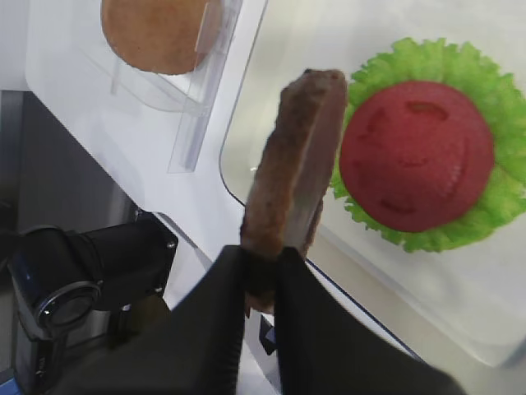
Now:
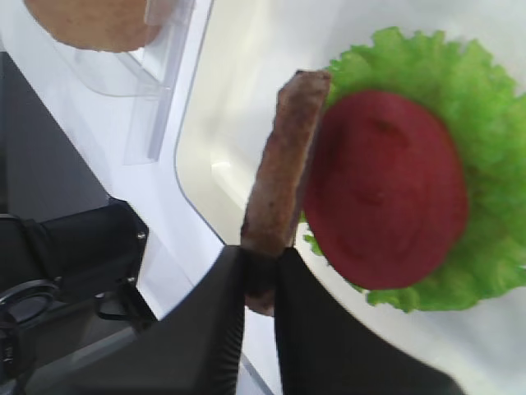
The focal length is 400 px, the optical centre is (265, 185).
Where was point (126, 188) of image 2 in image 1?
[158, 199]
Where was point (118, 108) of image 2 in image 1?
[154, 129]
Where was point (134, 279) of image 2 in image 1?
[161, 289]
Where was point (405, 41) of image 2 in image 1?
[417, 47]
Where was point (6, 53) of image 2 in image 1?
[29, 92]
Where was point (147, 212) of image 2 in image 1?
[181, 219]
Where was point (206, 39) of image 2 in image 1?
[252, 59]
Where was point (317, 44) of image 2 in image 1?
[344, 58]
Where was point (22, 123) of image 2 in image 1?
[42, 155]
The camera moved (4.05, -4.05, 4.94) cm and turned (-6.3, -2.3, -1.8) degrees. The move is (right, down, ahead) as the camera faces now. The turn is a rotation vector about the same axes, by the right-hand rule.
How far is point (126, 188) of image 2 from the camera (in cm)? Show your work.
Same point in image 1: (158, 199)
Lens distortion: small
Corrected for the turn = (158, 199) rotated by (6.3, 2.3, 1.8) degrees = (175, 152)
Disparity in x = 175 - 126 = 49 px
Pixels from centre = 175 - 265 = -90 px
Depth = (focal length * move right - pixels from centre * move ahead) / disparity = (400 * 4.05 - (-90) * 4.94) / 49 = (1620 - (-444.6)) / 49 = 2064.6 / 49 = 42.1 cm
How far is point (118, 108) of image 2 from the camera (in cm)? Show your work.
Same point in image 1: (154, 129)
Lens distortion: small
Corrected for the turn = (154, 129) rotated by (6.3, 2.3, 1.8) degrees = (171, 81)
Disparity in x = 171 - 118 = 53 px
Pixels from centre = 171 - 265 = -94 px
Depth = (focal length * move right - pixels from centre * move ahead) / disparity = (400 * 4.05 - (-94) * 4.94) / 53 = (1620 - (-464.36)) / 53 = 2084.36 / 53 = 39.3 cm
